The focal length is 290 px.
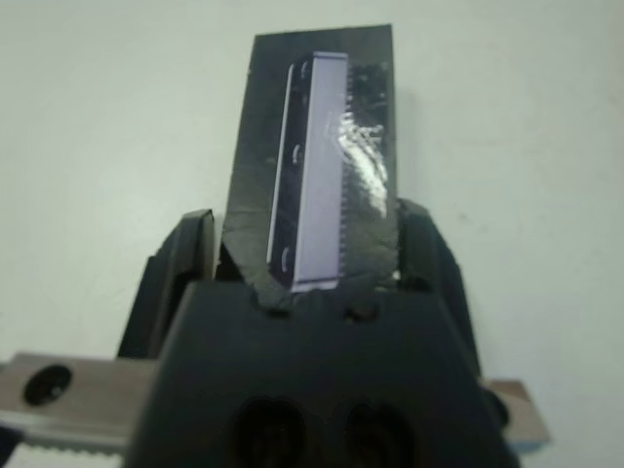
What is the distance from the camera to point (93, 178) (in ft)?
0.495

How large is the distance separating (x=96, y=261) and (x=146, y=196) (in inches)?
1.51

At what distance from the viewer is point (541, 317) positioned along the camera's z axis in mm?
112

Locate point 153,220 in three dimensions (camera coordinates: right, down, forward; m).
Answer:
(-0.069, -0.007, 0.139)

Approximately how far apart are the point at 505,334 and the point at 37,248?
0.213 m

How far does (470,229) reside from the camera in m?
0.127

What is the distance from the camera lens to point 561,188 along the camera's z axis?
0.421 ft

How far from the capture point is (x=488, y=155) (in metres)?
0.137

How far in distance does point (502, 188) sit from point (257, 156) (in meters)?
0.113

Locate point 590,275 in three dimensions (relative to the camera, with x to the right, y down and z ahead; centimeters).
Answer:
(12.1, 1.6, 11.5)

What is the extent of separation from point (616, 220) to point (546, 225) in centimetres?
3.1

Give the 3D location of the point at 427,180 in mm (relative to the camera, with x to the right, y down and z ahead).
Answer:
(63, -26, 136)

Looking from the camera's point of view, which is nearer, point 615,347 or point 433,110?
point 615,347

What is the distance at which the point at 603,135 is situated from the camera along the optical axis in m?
0.134

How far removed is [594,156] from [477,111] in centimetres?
5.6

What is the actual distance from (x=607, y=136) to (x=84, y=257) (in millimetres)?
258

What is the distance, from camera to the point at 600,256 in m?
0.117

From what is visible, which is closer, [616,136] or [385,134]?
[385,134]

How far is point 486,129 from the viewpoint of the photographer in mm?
141

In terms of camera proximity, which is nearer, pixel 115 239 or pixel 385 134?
pixel 385 134

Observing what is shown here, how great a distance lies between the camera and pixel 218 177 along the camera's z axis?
14.4 centimetres
